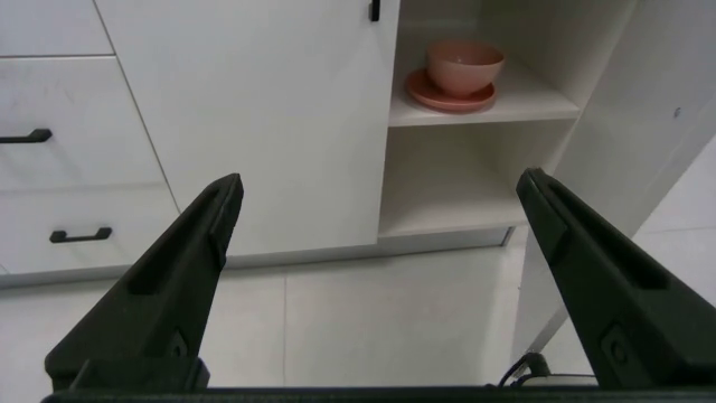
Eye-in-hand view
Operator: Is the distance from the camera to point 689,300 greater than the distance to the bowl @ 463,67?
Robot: no
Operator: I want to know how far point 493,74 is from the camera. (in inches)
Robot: approx. 26.2 in
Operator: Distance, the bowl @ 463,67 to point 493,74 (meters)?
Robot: approx. 0.067 m
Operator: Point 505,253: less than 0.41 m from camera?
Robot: no
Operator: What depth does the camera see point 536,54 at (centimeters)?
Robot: approx. 79.5 cm
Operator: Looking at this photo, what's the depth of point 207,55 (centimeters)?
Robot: approx. 51.3 cm
